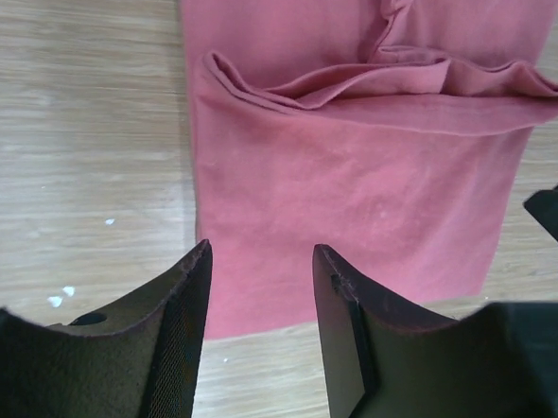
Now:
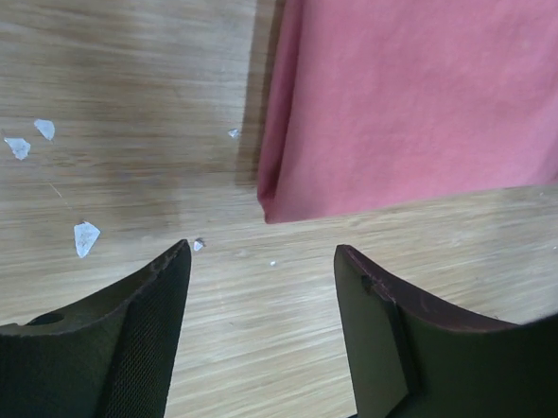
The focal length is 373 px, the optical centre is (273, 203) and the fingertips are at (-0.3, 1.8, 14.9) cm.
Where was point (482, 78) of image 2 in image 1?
[353, 238]
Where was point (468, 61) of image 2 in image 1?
[337, 230]
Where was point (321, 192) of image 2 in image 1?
[233, 321]
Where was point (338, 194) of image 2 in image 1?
[246, 322]
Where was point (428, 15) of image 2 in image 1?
[295, 210]
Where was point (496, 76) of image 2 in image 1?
[366, 235]
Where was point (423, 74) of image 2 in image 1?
[298, 244]
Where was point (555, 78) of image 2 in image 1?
[423, 231]
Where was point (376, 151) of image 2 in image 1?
[272, 295]
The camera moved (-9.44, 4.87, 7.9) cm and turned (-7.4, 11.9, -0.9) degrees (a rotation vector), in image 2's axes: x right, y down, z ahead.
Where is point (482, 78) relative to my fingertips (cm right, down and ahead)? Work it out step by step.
In image 1: (353, 238)
Lens distortion: small
With the camera's turn undone = (353, 238) rotated by (7.4, -11.9, 0.9) degrees = (274, 190)
Parallax in x = 274 − 482 = -208 px
Pixels from centre = 274 − 273 = 1 px
Depth = (focal length × move right − pixels from centre × move ahead) ÷ parallax = (373 × (-9.44) − 1 × 7.9) ÷ (-208) = (-3521.12 − 7.9) ÷ (-208) = -3529.02 ÷ (-208) = 17.0 cm
Right of the camera ≈ 9.7 cm
Down from the camera ≈ -5.8 cm
Offset = (right, down, depth) − fingertips = (9.7, -5.8, 17.0) − (-0.3, 1.8, 14.9) = (10.0, -7.6, 2.1) cm
Between the fingers? no
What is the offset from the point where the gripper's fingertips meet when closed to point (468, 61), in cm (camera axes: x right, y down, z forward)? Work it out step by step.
In image 1: (337, 230)
Lens distortion: small
With the camera's turn undone = (337, 230) rotated by (7.4, -11.9, 0.9) degrees = (259, 182)
Parallax in x = 259 − 468 = -209 px
Pixels from centre = 259 − 273 = -14 px
Depth = (focal length × move right − pixels from centre × move ahead) ÷ parallax = (373 × (-9.44) − (-14) × 7.9) ÷ (-209) = (-3521.12 − (-110.6)) ÷ (-209) = -3410.52 ÷ (-209) = 16.3 cm
Right of the camera ≈ 8.7 cm
Down from the camera ≈ -6.3 cm
Offset = (right, down, depth) − fingertips = (8.7, -6.3, 16.3) − (-0.3, 1.8, 14.9) = (9.0, -8.1, 1.4) cm
Between the fingers? no
